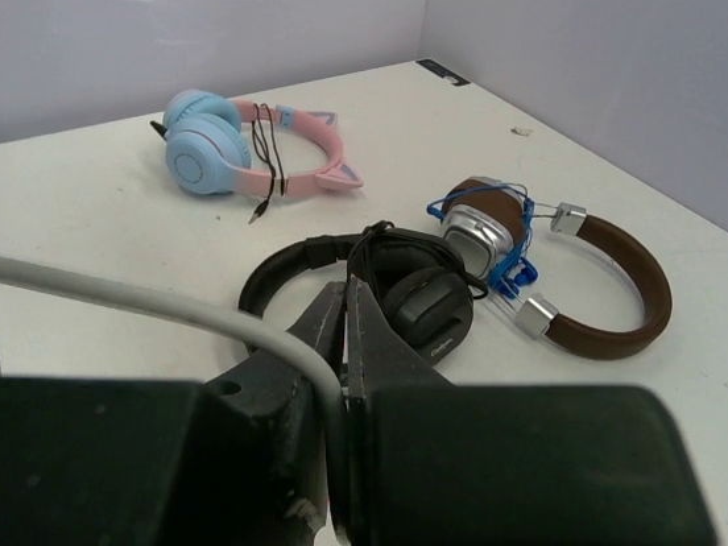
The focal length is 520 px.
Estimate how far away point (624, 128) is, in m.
0.65
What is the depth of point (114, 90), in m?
0.67
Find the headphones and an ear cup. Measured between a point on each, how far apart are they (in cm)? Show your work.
Headphones: at (416, 276), depth: about 38.5 cm
Ear cup: at (193, 103), depth: about 55.5 cm
Gap across the image: about 28.3 cm
Depth gap = 55.5 - 38.5 = 17.0 cm
Total distance = sqrt(gap across the image^2 + depth gap^2) = sqrt(28.3^2 + 17.0^2) = 33.0 cm
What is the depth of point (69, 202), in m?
0.53
